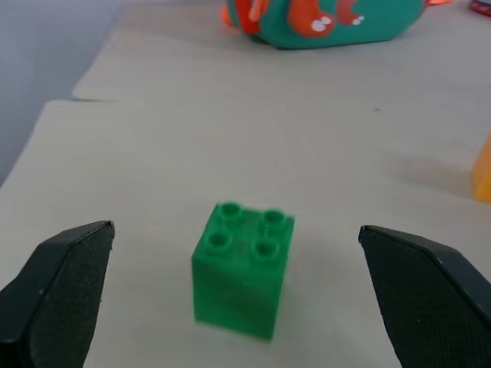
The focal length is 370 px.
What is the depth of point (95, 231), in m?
0.09
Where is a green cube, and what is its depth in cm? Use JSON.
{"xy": [244, 267], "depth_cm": 12.6}
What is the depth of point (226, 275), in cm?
12.8
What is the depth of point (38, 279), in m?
0.07
